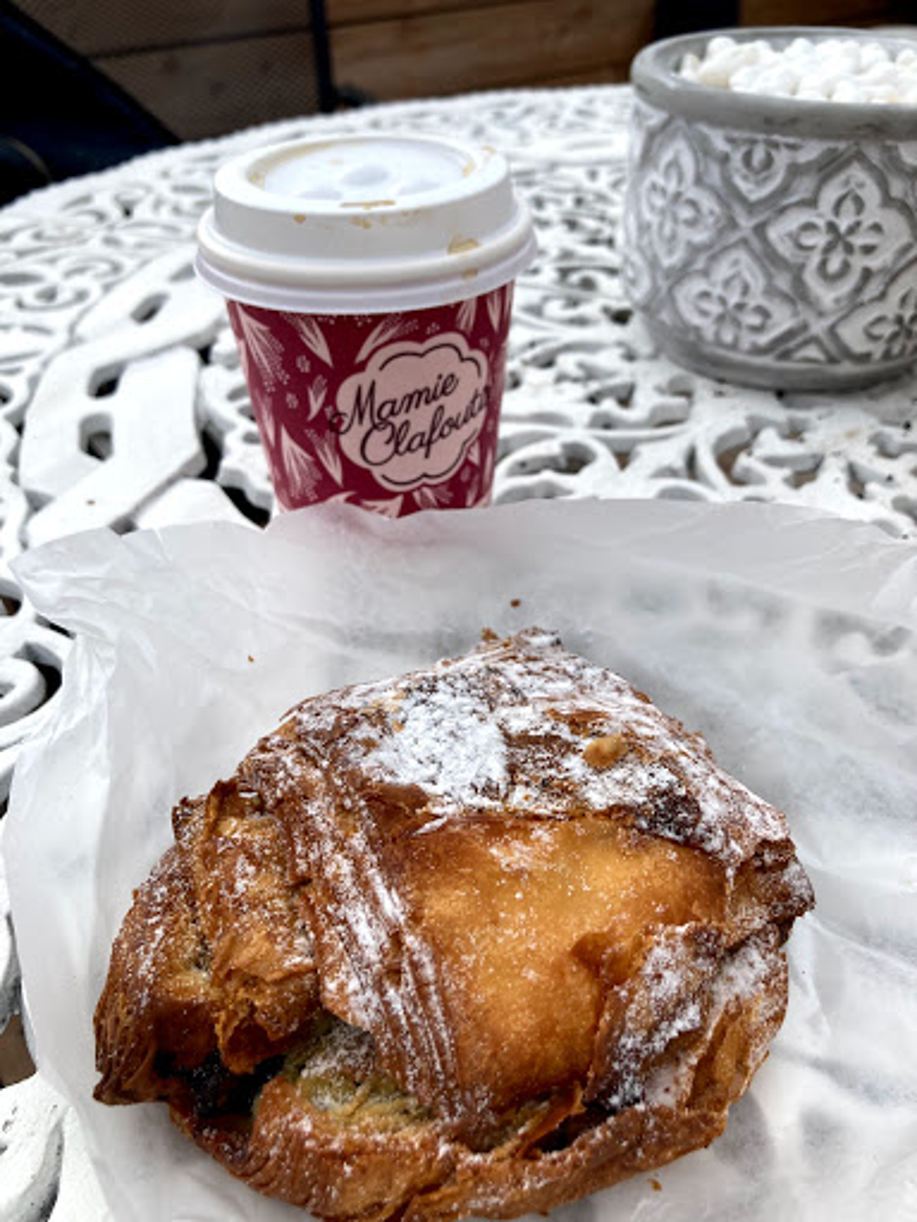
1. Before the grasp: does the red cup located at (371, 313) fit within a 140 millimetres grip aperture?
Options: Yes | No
Yes
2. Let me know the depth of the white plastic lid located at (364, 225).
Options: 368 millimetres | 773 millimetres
368 millimetres
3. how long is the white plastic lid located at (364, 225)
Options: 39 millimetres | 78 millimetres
78 millimetres
